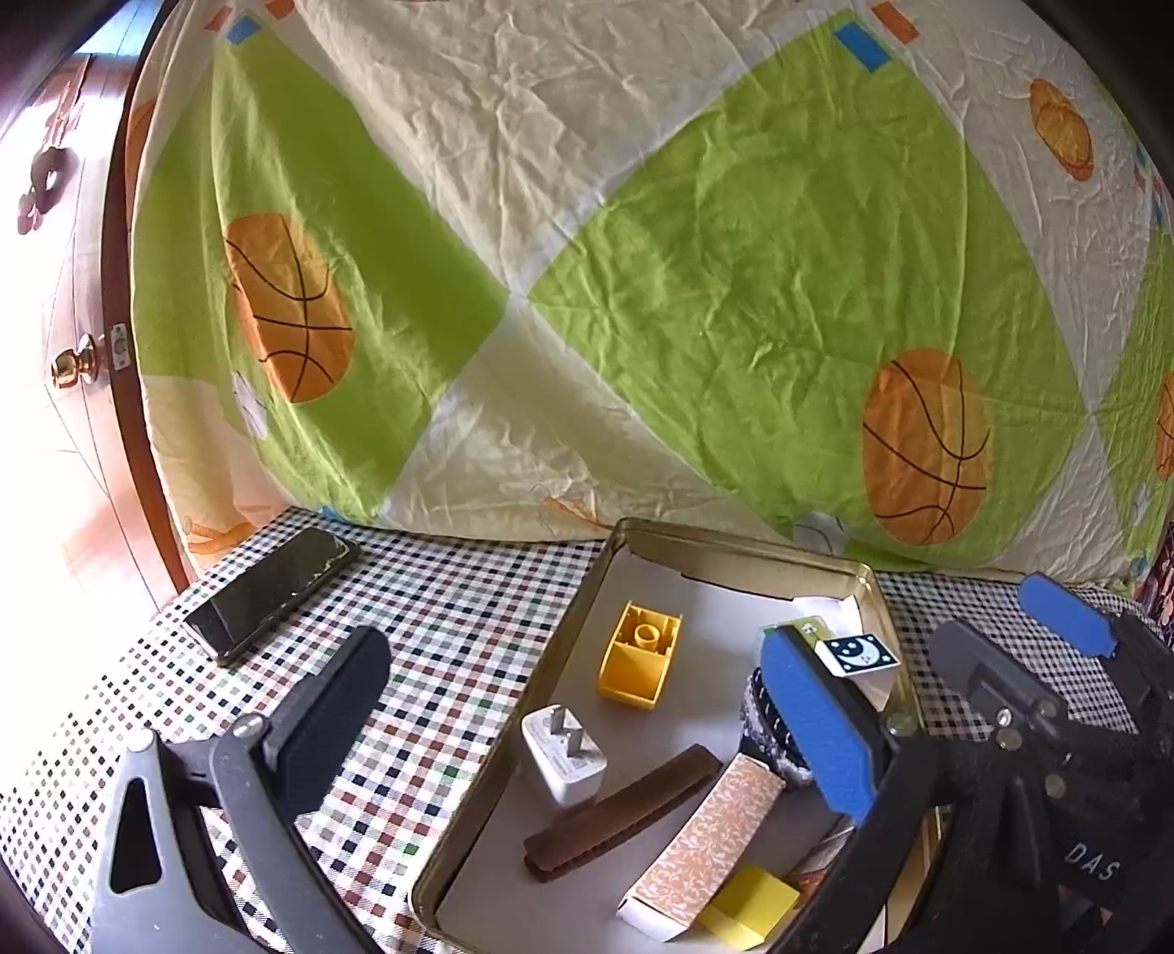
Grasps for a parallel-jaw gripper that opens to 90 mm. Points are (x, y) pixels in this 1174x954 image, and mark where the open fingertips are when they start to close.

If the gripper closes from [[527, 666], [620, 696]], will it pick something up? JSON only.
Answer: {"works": false, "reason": "finger_hits_object"}

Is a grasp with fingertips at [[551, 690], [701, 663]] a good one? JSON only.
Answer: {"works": false, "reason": "blocked"}

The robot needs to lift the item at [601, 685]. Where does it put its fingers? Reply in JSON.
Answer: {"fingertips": [[590, 663], [682, 690]]}

